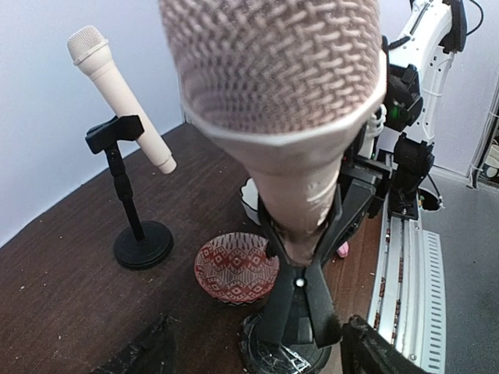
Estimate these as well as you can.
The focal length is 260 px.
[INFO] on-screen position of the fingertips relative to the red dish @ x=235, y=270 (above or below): Below.
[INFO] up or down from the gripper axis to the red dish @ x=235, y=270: Down.
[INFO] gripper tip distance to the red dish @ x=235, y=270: 29.3 cm.
